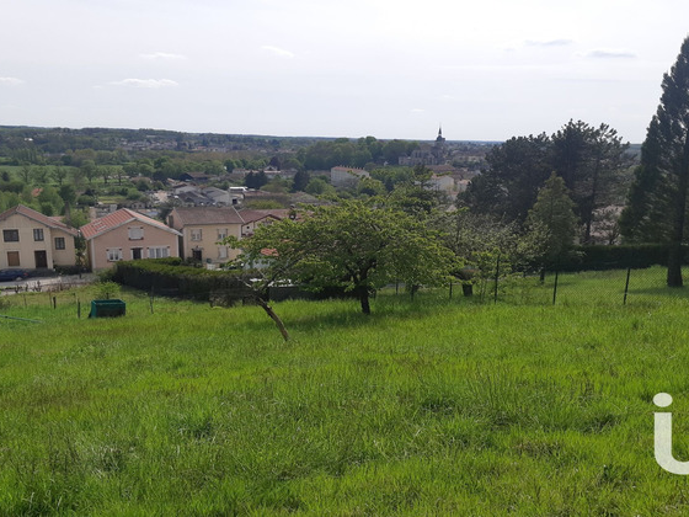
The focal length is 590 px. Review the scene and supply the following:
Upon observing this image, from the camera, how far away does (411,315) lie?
15449 millimetres

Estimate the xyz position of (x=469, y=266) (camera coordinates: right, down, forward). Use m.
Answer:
(4.99, 0.32, 23.67)

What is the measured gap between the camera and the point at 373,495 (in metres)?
4.64

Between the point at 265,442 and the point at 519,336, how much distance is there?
6.51m

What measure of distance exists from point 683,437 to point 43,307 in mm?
29544

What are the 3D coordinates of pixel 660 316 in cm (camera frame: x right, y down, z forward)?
(657, 122, 1227)

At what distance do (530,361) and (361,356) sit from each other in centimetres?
277

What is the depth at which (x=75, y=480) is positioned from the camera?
5078mm

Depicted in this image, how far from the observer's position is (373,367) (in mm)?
8963

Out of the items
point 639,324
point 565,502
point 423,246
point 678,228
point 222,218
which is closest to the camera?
point 565,502

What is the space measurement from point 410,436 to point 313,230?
10076 millimetres

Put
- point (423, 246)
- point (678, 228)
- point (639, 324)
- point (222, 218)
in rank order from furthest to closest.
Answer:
point (222, 218) > point (678, 228) > point (423, 246) > point (639, 324)

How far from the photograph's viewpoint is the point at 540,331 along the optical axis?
11407 mm

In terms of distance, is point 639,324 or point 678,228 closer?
point 639,324

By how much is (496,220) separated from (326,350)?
36099mm

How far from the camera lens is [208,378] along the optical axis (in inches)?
358

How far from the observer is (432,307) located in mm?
16866

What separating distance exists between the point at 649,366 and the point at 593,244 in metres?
35.7

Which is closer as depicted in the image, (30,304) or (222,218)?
(30,304)

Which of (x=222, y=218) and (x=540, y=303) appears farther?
(x=222, y=218)

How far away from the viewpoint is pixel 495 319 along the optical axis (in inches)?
528

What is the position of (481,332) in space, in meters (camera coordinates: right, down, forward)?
(2.71, 1.47, 11.69)

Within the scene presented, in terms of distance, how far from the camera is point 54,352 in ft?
43.4
